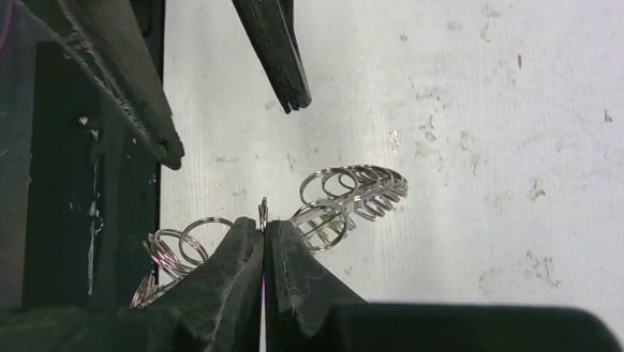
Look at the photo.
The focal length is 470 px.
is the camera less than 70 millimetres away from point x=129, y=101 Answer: no
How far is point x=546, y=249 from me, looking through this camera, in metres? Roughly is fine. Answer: From the lens, point x=546, y=249 is about 0.43 metres away.
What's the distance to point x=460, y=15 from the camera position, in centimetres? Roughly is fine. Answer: Along the camera's viewing axis, point x=460, y=15 is 46 centimetres out.
